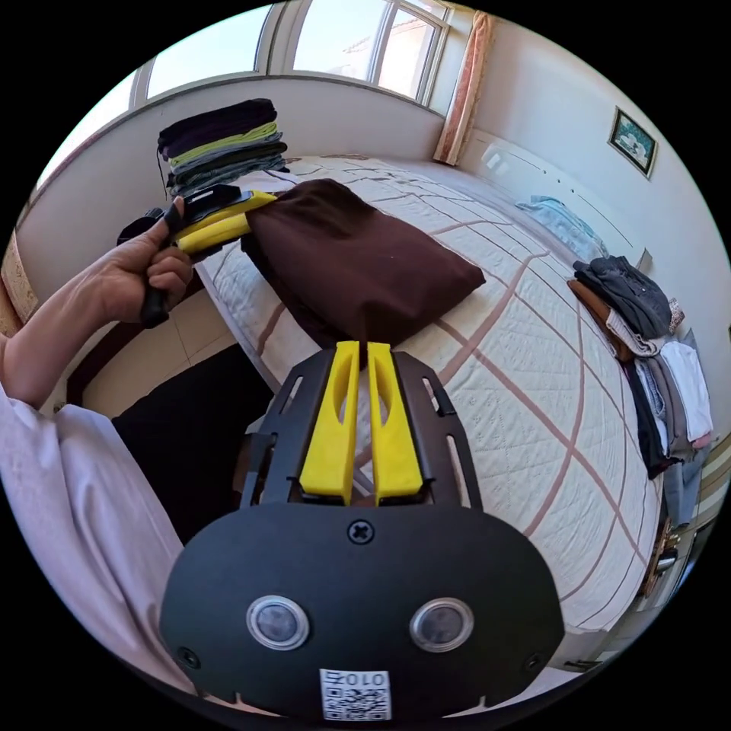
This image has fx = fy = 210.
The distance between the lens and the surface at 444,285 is 22.8 centimeters.
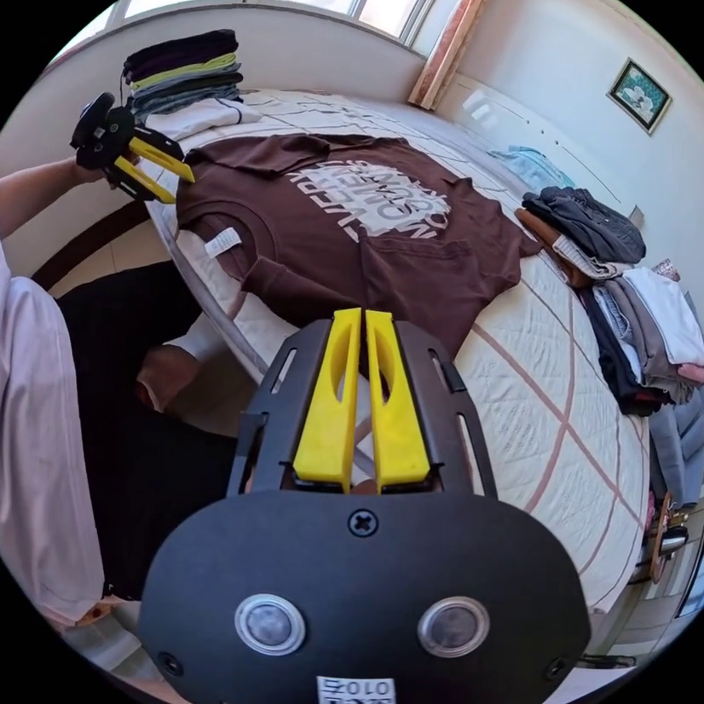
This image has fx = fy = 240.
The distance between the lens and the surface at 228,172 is 26.7 centimeters.
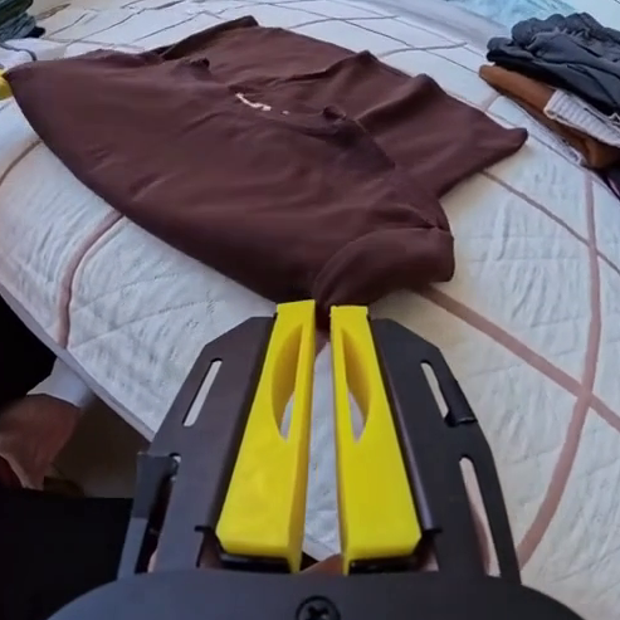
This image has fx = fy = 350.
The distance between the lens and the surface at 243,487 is 6.5 centimeters.
